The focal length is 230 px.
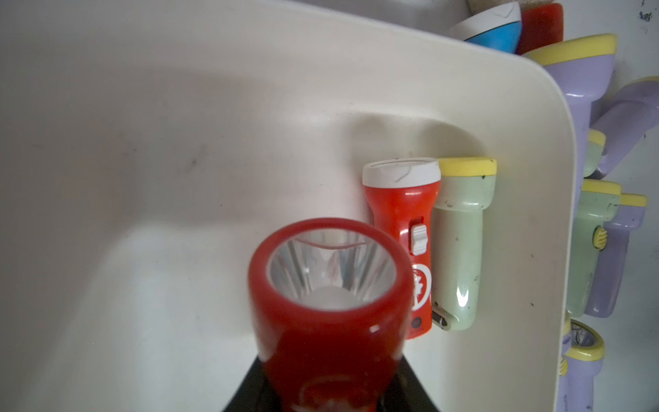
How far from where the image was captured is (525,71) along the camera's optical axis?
11.6 centimetres

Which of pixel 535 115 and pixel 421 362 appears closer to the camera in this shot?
pixel 535 115

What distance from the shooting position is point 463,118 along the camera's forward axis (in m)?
0.17

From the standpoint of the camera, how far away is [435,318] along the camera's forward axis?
0.18 metres

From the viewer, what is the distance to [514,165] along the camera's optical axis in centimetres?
15.4

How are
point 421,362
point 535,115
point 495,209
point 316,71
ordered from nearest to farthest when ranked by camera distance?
point 316,71
point 535,115
point 495,209
point 421,362

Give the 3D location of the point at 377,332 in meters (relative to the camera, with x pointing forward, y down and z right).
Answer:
(0.064, 0.032, 0.013)

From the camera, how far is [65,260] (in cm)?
12.0

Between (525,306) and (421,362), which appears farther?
(421,362)

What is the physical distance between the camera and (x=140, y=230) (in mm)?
129

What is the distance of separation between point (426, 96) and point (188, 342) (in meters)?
0.20

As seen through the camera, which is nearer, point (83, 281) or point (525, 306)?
point (83, 281)

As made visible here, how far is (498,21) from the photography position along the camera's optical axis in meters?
0.15

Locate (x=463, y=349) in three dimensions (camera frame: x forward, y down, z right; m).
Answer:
(0.196, 0.112, 0.112)

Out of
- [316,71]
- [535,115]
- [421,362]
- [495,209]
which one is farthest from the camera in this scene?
[421,362]

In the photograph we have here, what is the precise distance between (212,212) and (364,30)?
0.12 meters

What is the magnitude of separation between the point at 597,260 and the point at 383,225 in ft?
0.80

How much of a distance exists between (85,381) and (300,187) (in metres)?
0.16

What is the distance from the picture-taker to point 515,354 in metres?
0.16

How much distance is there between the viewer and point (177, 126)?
128 millimetres

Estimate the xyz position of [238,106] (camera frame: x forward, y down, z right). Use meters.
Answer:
(0.136, -0.055, -0.054)

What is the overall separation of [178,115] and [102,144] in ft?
0.13

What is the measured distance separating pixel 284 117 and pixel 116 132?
0.09 m
